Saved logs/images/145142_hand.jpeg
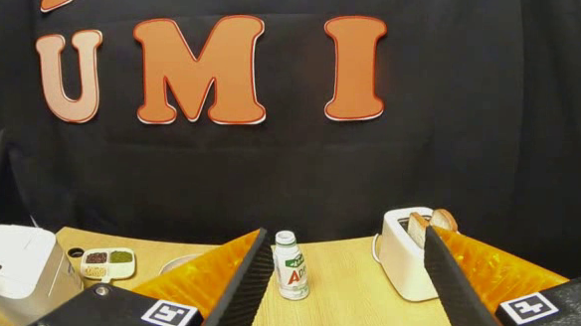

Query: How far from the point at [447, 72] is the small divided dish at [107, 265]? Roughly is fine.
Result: Close to 112cm.
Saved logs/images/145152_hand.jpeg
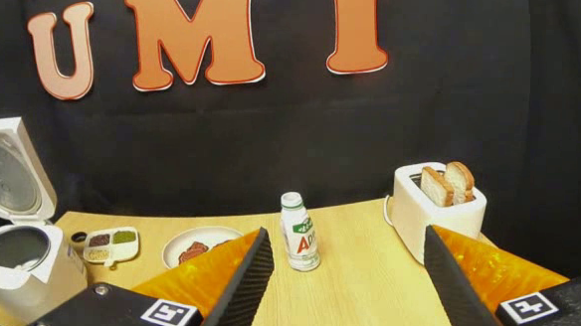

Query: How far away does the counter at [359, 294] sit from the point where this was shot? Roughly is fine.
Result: About 50cm from the camera.
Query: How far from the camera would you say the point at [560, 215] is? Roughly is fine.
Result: About 68cm.
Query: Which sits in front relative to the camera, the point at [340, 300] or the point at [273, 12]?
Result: Should be the point at [340, 300].
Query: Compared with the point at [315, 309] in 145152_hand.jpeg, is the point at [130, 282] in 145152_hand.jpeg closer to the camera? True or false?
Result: False
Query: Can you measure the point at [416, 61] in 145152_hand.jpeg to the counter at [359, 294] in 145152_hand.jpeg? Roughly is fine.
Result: Looks like 65cm.
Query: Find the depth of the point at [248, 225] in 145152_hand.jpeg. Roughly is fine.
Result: Approximately 78cm.
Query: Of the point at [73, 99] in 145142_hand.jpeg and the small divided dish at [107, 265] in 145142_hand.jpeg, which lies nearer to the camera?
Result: The small divided dish at [107, 265] in 145142_hand.jpeg is the nearer one.
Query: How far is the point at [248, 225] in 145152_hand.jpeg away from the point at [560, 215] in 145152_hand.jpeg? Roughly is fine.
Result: ~87cm
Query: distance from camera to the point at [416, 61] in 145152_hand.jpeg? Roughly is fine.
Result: Roughly 74cm.
